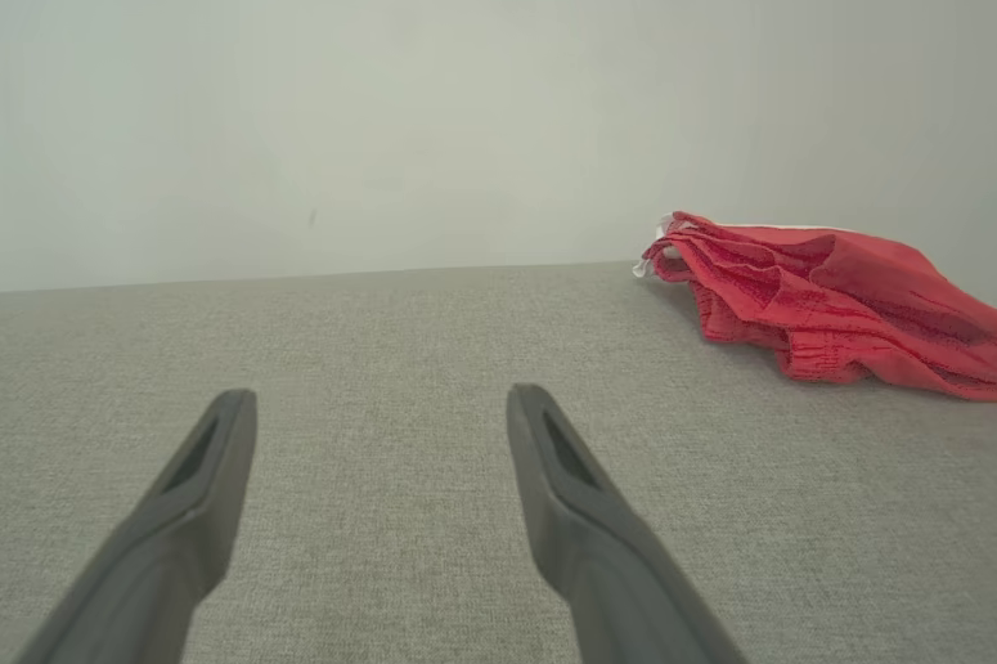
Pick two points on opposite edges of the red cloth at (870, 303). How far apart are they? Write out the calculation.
Physical size ≈ 6.2 cm
Edge pixels: (862, 376), (878, 238)
Size in the image = sqrt((878 - 862)^2 + (376 - 238)^2) = 139 px
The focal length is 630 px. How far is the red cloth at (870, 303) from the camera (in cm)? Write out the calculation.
Distance = focal length * physical size / size in the image = 630 * 6.2 / 139 = 28.1 cm
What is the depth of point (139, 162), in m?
0.589
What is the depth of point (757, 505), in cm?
23.4
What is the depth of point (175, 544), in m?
0.081
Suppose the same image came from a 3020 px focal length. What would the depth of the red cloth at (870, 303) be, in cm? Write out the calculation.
Distance = focal length * physical size / size in the image = 3020 * 6.2 / 139 = 134.7 cm
